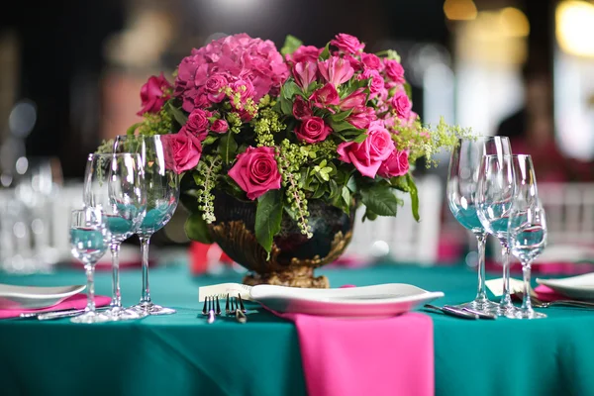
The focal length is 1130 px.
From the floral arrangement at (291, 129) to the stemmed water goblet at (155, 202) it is 0.24 m.
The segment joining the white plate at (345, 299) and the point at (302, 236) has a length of 0.20 m.
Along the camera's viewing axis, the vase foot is 1.77 m out.
